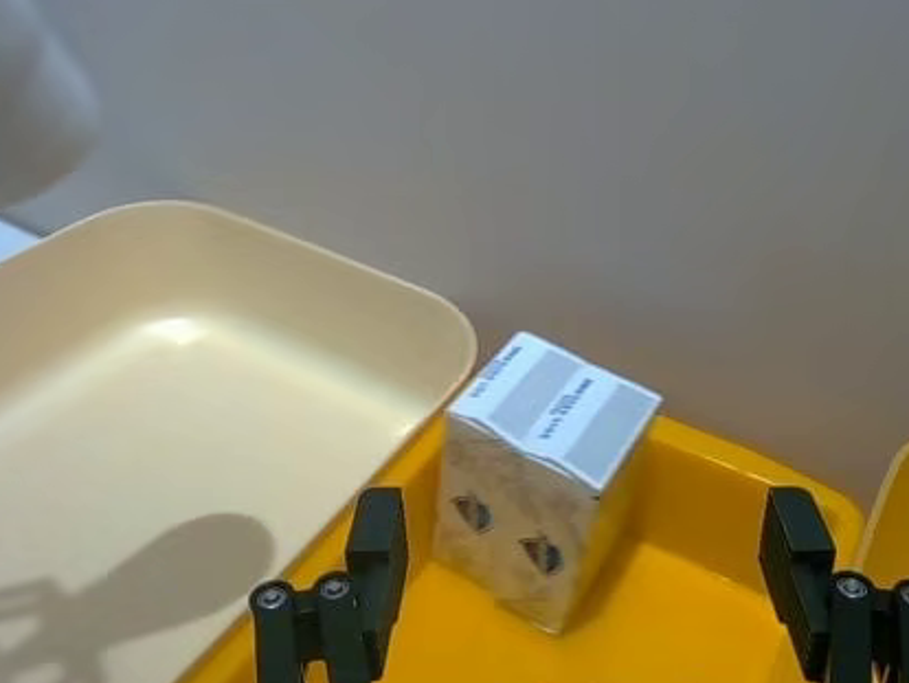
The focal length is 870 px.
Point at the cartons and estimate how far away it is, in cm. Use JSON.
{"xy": [547, 475], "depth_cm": 32.1}
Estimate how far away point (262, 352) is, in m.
0.508
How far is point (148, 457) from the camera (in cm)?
44.5
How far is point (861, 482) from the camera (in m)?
0.369
